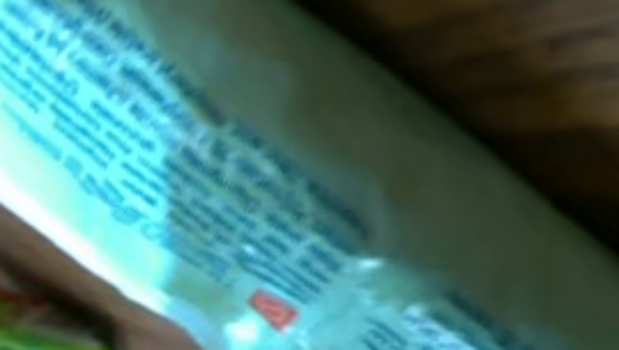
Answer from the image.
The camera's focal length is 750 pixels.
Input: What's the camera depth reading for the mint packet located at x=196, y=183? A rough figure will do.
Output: 8cm
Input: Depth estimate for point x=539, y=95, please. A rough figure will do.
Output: 8cm
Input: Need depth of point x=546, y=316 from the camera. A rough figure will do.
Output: 7cm
